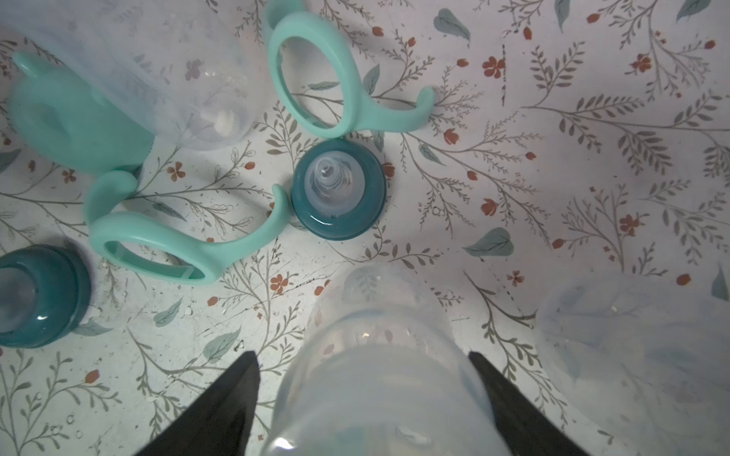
**What is the distance between the camera and the spot at pixel [285, 69]?**
about 20.1 cm

**Depth reading at the spot at pixel [499, 352]?**
about 17.5 cm

**Range to the dark teal nipple collar at pixel [339, 190]?**
about 16.4 cm

